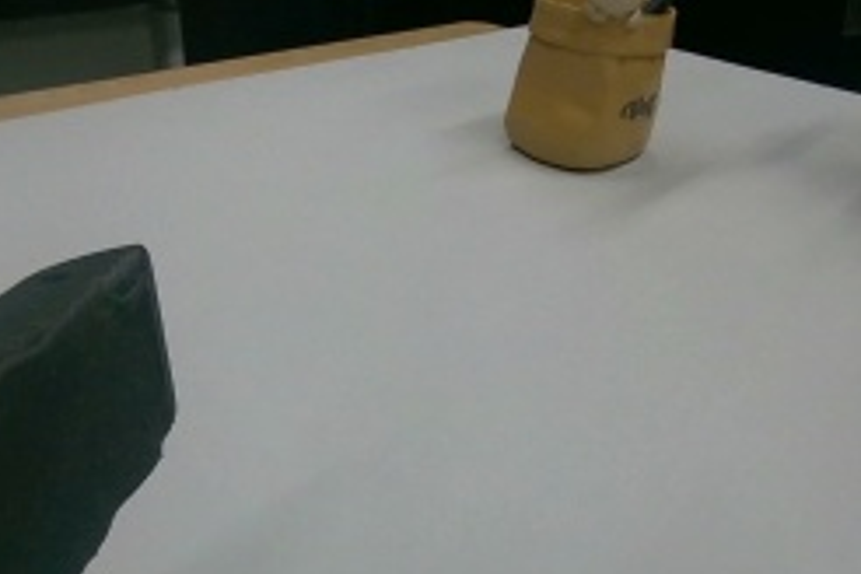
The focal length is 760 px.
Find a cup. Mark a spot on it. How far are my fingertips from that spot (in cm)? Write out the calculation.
Where the fingertips would meet: at (559, 344), depth ≈ 11.2 cm
Cup: at (589, 71), depth ≈ 36.4 cm
Ahead = object depth - fingertip depth = 36.4 - 11.2 = 25.2 cm
Right of the fingertips ≈ 3.9 cm
Down from the fingertips ≈ -11.6 cm
Total distance = sqrt(ahead^2 + right^2 + down^2) = sqrt(25.2^2 + 3.9^2 + (-11.6)^2) = 28.0 cm
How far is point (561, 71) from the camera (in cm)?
36.8
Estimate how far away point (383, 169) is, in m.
0.369
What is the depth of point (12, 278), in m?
0.256
